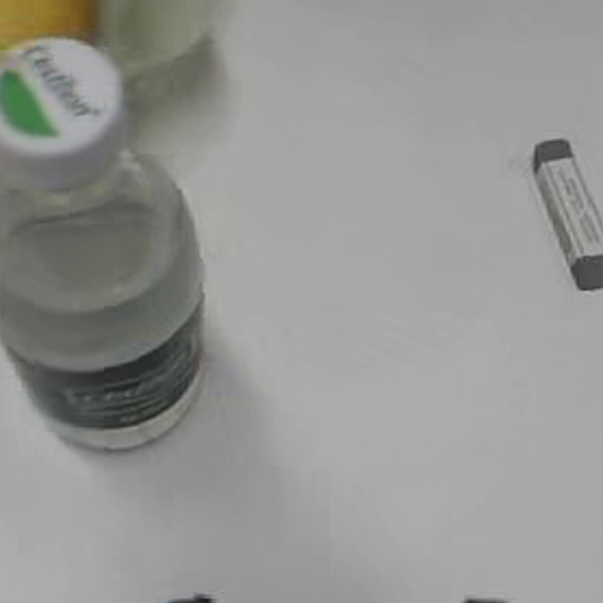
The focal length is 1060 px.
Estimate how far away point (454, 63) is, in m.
0.452
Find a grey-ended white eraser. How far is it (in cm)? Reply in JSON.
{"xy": [575, 215], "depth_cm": 41.5}
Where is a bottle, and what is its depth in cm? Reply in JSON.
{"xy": [87, 259], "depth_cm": 26.8}
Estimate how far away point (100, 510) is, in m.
0.366
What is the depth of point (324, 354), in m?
0.395
